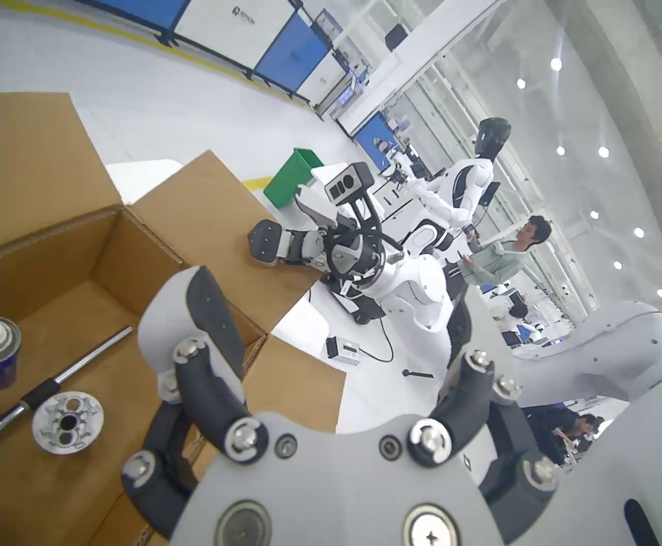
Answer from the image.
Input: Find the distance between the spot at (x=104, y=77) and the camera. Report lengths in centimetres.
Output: 144.0
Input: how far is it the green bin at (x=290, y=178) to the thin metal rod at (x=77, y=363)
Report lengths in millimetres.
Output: 1819
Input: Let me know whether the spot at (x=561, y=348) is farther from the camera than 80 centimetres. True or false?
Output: false
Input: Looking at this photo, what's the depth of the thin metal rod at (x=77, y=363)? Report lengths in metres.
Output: 0.271
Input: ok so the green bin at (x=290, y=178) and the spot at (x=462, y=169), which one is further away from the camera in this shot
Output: green bin at (x=290, y=178)
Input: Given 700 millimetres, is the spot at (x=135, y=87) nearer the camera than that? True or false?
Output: false
